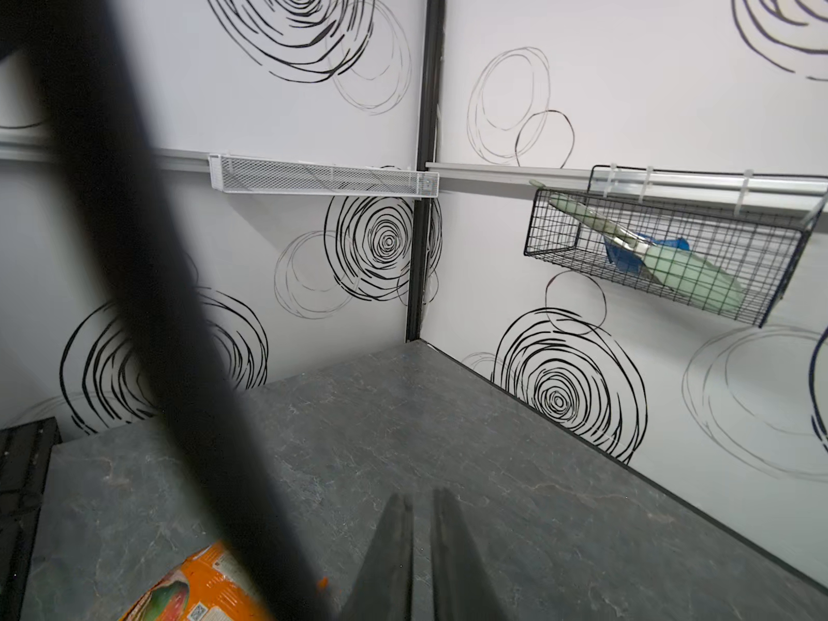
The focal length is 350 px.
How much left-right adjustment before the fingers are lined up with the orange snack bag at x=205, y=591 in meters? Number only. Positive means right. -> -0.191
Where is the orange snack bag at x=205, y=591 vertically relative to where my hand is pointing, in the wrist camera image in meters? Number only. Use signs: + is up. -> -0.266
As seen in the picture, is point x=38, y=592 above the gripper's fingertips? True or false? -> False
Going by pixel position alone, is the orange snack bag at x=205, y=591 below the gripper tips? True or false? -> True
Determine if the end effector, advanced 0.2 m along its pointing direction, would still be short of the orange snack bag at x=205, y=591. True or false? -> False
